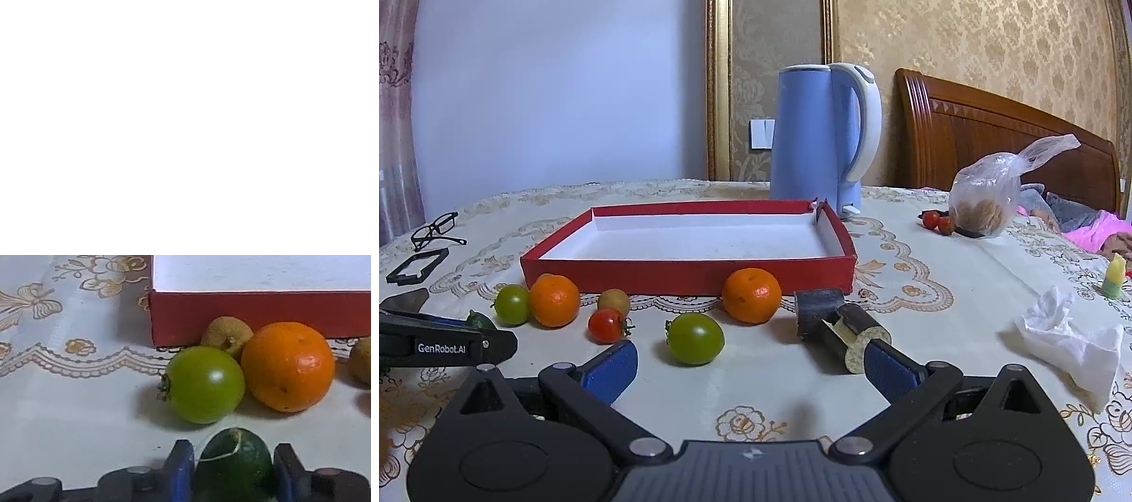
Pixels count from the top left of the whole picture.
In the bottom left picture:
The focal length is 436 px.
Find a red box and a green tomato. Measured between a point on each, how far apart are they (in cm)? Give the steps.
Red box: at (353, 316), depth ≈ 24.7 cm
Green tomato: at (204, 384), depth ≈ 18.2 cm
Offset in the image plane ≈ 8.9 cm
Depth offset = 24.7 - 18.2 = 6.5 cm
Straight-line distance = √(offset in the image plane² + depth offset²) = √(8.9² + 6.5²) = 11.0 cm
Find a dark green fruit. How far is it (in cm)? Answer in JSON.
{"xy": [234, 494], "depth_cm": 13.2}
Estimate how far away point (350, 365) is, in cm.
22.4
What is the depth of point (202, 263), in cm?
33.5
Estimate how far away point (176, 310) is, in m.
0.230
